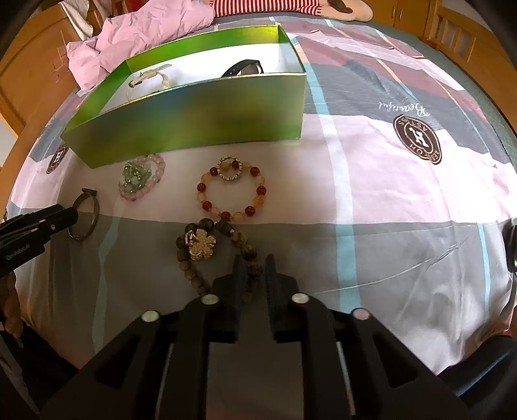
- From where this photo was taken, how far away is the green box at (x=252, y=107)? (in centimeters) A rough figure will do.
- ~15 cm
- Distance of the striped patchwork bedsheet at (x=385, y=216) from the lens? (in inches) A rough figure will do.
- ~6 in
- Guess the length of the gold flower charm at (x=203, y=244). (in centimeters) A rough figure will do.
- ~2 cm
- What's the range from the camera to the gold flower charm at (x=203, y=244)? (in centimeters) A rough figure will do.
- ~14 cm
